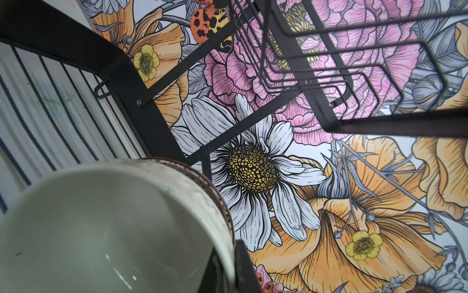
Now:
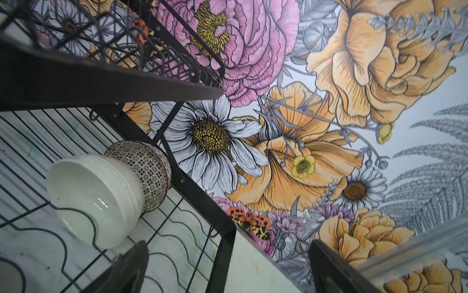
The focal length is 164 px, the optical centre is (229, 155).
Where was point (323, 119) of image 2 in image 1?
[409, 194]
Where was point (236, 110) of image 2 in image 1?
[298, 147]
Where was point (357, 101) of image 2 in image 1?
[458, 186]
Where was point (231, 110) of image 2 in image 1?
[291, 146]
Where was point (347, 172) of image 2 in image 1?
[419, 270]
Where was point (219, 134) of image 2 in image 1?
[263, 170]
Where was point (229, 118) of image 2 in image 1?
[285, 154]
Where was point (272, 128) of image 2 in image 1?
[338, 185]
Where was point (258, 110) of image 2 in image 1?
[328, 156]
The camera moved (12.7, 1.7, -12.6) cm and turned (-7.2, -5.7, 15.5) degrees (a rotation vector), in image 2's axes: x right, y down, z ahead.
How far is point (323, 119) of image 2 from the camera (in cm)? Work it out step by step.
Match in image 1: (409, 194)
Lens distortion: small
With the camera's turn undone = (409, 194) rotated by (7.2, 5.7, -15.5) degrees = (450, 119)
Disparity in x = 450 - 323 = 127 px
Pixels from centre = 450 - 229 = 221 px
Depth = (focal length · move right - pixels from centre · move ahead) / disparity = (164 · 12.7 - 221 · (-12.6)) / 127 = (2082.8 - (-2784.6)) / 127 = 4867.4 / 127 = 38.3 cm
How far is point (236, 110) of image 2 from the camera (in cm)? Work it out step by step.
Match in image 1: (298, 147)
Lens distortion: small
With the camera's turn undone = (298, 147) rotated by (7.2, 5.7, -15.5) degrees = (312, 104)
Disparity in x = 312 - 236 = 76 px
Pixels from centre = 312 - 229 = 83 px
Depth = (focal length · move right - pixels from centre · move ahead) / disparity = (164 · 12.7 - 83 · (-12.6)) / 76 = (2082.8 - (-1045.8)) / 76 = 3128.6 / 76 = 41.2 cm
